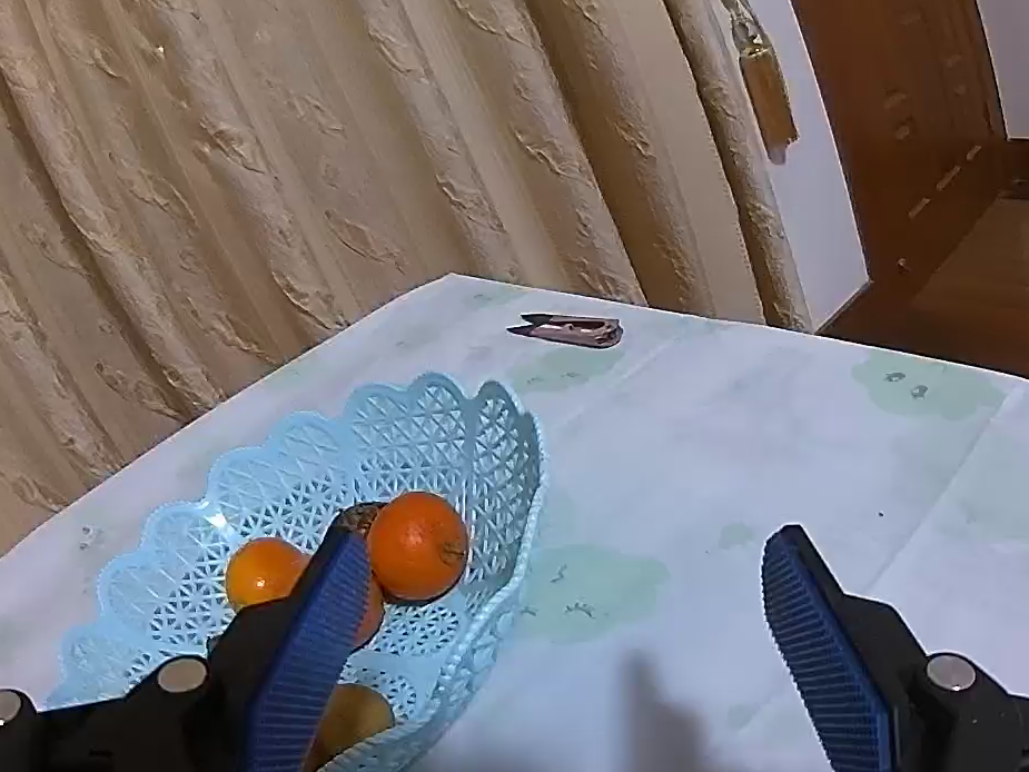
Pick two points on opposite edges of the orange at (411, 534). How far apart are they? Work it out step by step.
Physical size ~ 3.9 cm
Edge pixels: (393, 498), (442, 595)
Size in pixels = sqrt((442 - 393)**2 + (595 - 498)**2) = 109 px
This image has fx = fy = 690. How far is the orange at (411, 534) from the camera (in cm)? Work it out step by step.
Depth = focal length * physical size / size in pixels = 690 * 3.9 / 109 = 24.7 cm
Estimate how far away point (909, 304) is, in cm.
163.0
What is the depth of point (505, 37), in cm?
77.1
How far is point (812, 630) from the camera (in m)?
0.091
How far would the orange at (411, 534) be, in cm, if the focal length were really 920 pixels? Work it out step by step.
Depth = focal length * physical size / size in pixels = 920 * 3.9 / 109 = 32.9 cm
